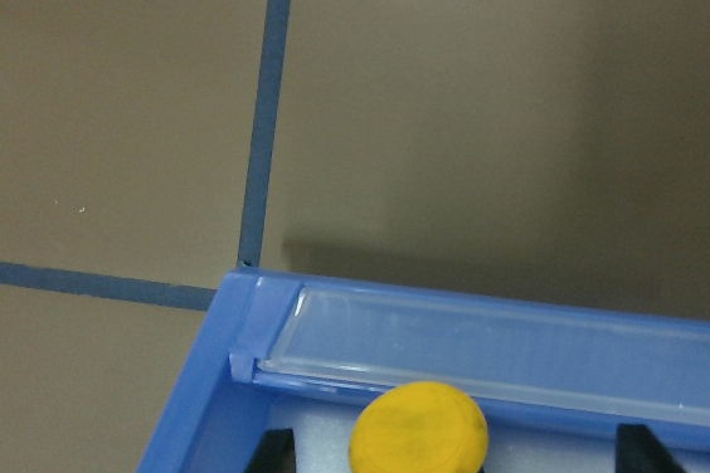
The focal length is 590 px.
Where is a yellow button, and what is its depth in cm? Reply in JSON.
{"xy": [418, 443], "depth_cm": 15.1}
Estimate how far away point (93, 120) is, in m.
0.25
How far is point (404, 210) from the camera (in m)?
0.24
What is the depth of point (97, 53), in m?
0.25
